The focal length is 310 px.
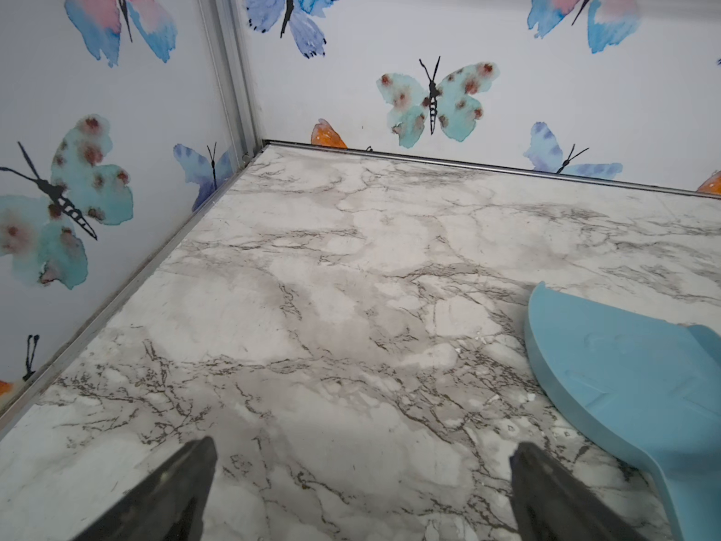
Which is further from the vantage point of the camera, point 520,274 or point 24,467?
point 520,274

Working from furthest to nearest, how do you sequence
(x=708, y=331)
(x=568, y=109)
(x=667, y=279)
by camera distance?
(x=568, y=109) > (x=667, y=279) > (x=708, y=331)

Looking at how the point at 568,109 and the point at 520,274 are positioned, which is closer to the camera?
the point at 520,274

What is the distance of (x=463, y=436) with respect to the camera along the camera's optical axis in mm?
187

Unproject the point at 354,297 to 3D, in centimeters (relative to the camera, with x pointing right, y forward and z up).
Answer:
(-0.5, 26.0, -2.2)

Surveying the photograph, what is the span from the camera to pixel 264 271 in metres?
0.28

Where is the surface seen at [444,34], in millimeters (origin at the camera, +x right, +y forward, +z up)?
(101, 379, 265)

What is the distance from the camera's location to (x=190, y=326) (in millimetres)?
237

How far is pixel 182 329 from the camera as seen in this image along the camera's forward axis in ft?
0.77

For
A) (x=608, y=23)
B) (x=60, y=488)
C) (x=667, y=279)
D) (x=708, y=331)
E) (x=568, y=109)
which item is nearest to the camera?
(x=60, y=488)

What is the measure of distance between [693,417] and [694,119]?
36.8cm

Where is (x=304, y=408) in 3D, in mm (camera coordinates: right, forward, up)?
(-36, 196, -82)

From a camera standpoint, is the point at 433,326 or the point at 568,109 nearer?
the point at 433,326

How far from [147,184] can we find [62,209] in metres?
0.10

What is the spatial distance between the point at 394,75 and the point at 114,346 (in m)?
0.42

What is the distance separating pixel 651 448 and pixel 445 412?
118mm

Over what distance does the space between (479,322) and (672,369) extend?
13.1cm

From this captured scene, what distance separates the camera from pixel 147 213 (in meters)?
0.36

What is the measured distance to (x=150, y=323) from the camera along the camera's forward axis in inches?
9.35

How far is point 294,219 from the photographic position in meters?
0.34

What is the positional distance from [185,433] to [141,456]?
0.02 meters

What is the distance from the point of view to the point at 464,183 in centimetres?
39.8

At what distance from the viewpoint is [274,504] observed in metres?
0.16
